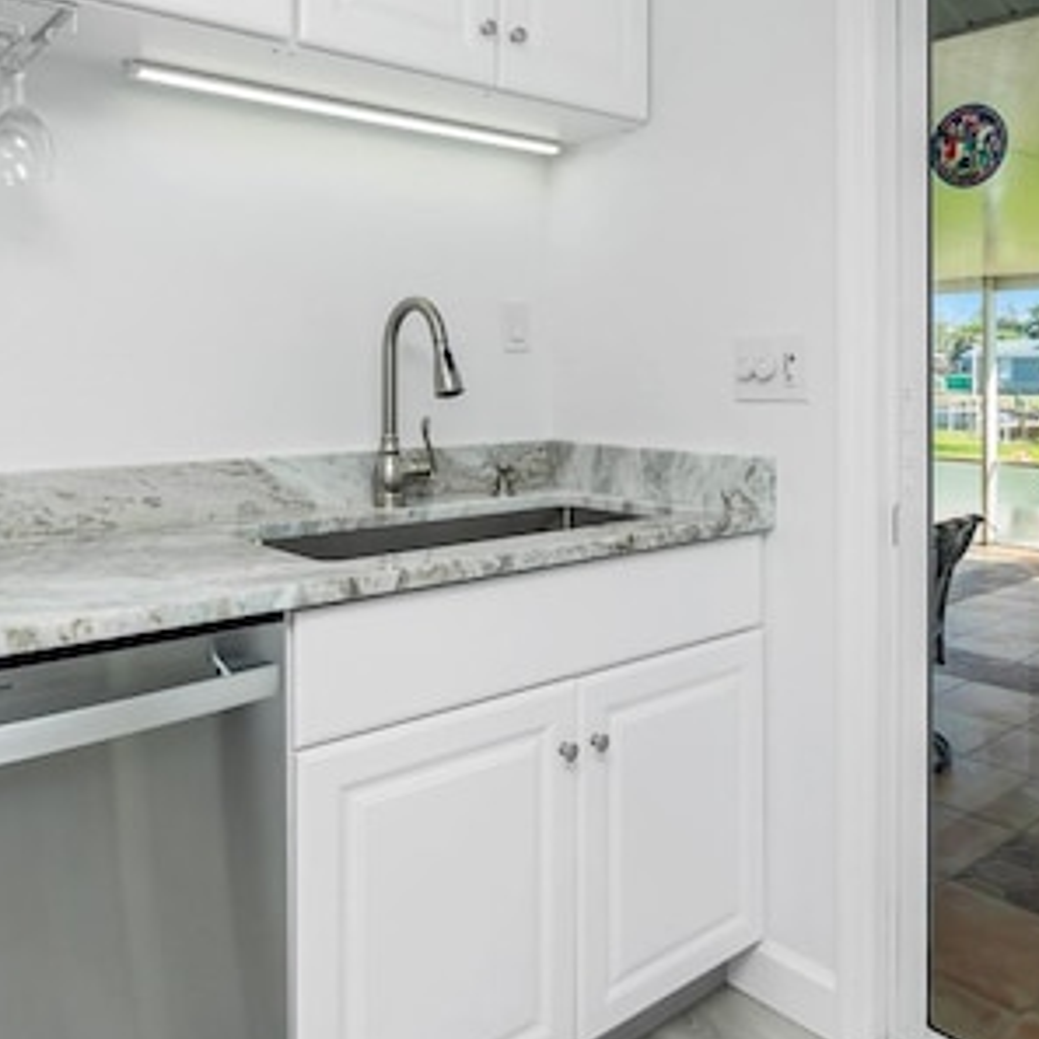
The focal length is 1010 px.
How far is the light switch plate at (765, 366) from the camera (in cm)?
201.4
